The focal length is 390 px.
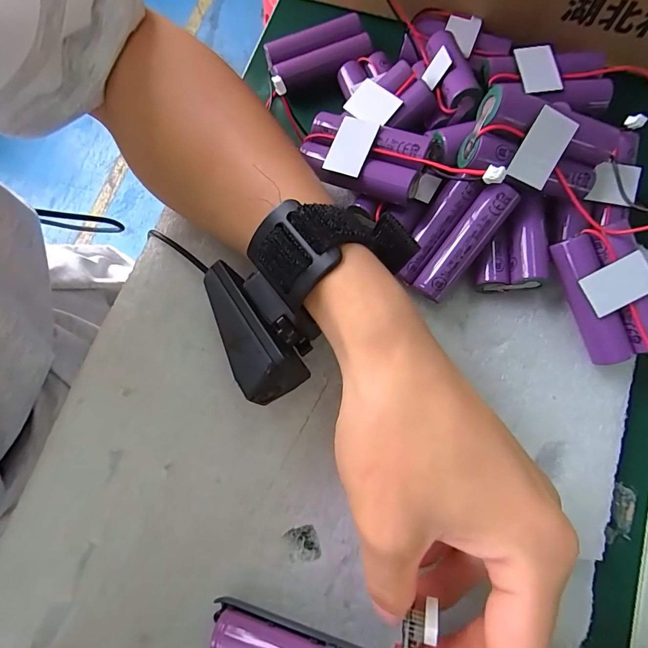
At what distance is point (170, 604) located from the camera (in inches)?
7.40

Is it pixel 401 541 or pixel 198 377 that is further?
pixel 198 377

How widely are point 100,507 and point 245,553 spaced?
77mm

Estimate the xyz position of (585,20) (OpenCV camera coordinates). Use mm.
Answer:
(156, -181, 231)

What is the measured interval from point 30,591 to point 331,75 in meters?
0.34

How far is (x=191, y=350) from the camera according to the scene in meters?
0.22

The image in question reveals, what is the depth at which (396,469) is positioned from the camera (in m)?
0.12

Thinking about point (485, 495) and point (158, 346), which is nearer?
point (485, 495)

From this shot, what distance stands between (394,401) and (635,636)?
0.602 ft

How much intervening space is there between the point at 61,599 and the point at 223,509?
0.280 feet

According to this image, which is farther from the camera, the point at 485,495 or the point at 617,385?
the point at 617,385

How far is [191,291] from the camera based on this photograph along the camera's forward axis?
227 millimetres

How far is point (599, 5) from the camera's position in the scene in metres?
0.22

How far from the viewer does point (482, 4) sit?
25.7 centimetres

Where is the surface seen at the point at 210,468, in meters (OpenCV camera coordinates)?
(-0.058, 0.075, 0.200)

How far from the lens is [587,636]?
17.8cm

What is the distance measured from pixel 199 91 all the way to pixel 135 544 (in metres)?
0.23

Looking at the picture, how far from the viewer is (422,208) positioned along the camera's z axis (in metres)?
0.21

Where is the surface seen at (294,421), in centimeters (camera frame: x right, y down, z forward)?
(-1.6, 5.2, 20.7)

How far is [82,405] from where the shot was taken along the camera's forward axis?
0.21m

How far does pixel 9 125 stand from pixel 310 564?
0.28m
